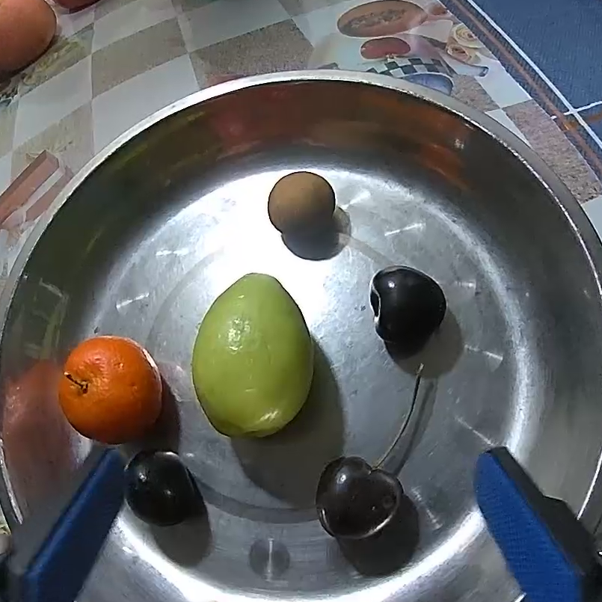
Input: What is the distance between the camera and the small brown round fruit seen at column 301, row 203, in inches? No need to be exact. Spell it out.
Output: seven inches
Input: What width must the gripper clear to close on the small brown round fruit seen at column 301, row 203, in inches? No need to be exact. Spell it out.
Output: one inch
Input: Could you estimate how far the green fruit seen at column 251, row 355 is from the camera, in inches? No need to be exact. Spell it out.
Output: five inches
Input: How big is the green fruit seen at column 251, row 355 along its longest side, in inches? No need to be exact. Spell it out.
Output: two inches
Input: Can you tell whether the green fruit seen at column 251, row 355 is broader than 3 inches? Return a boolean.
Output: false
